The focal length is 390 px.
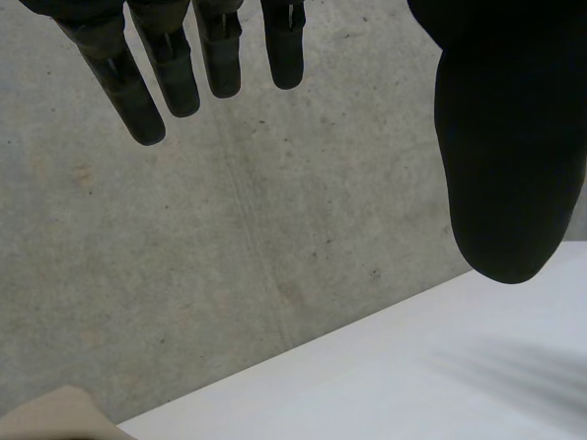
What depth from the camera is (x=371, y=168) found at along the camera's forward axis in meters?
0.806

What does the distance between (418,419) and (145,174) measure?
55.0 centimetres

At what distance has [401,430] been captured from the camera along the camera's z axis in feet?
1.258

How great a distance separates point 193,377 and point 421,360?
15.20 inches

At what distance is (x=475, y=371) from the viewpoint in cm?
44.7

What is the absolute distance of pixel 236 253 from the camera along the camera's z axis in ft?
2.321

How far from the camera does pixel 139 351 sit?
645mm

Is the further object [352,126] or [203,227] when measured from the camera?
[352,126]

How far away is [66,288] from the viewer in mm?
618

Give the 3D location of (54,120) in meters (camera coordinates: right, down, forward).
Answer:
(-0.391, -0.163, 0.628)

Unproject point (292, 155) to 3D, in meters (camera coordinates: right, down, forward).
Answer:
(-0.002, -0.126, 0.754)

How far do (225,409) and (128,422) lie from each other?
0.191 meters

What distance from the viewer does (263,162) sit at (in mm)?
735

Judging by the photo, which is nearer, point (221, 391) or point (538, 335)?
point (538, 335)

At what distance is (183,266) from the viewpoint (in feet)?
2.221

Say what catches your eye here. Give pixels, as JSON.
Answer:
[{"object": "cloth", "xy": [45, 421]}]

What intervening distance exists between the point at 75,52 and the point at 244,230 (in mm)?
414

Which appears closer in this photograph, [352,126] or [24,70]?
[24,70]
